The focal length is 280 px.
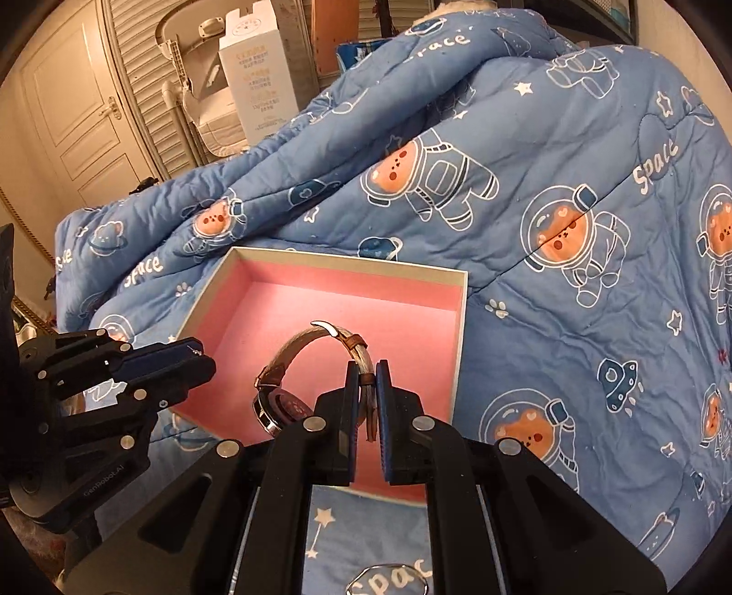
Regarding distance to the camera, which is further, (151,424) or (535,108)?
(535,108)

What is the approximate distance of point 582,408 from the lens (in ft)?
0.503

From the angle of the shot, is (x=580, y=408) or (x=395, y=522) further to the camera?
(x=580, y=408)

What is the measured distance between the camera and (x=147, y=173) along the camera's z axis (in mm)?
1414

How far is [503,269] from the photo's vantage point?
0.215 metres

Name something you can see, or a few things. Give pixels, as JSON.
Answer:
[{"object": "watch", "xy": [293, 393]}, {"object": "panelled door", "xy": [77, 105]}]

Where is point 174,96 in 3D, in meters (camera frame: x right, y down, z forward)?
(-0.790, -0.824, 0.742)

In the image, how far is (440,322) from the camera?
0.218m

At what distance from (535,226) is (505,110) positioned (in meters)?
0.092

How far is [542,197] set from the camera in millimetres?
171

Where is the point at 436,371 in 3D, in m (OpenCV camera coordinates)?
(0.052, 0.055, 0.195)

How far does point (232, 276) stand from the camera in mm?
235

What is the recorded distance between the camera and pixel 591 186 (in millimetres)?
147

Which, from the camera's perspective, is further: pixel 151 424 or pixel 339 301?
pixel 339 301

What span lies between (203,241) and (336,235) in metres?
0.147

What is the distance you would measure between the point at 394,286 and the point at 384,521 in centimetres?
17.0

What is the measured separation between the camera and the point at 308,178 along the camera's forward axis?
9.84 inches

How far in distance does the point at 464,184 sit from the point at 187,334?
9.46 inches
